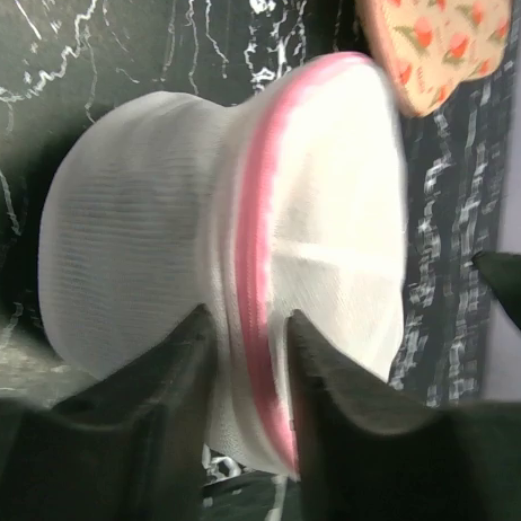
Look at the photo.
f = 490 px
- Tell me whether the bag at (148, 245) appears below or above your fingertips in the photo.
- Above
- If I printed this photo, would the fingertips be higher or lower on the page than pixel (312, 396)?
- Higher
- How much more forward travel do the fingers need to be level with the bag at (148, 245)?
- About 2.2 cm
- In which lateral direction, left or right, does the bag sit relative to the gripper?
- Left
